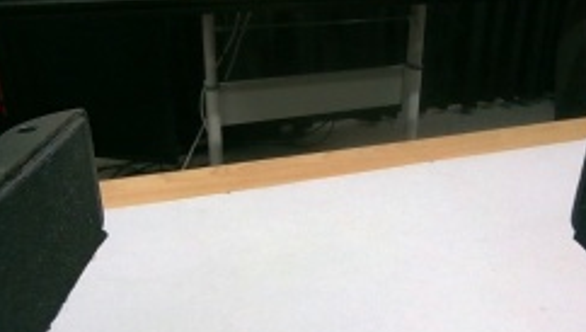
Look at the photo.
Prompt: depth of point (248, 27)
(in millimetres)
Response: About 2122 millimetres.

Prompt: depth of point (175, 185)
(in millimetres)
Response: About 509 millimetres.

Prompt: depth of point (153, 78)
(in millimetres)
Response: About 1943 millimetres.

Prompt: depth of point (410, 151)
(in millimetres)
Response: About 583 millimetres.

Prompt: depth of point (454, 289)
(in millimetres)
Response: About 333 millimetres.

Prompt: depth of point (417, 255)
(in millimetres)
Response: About 367 millimetres.

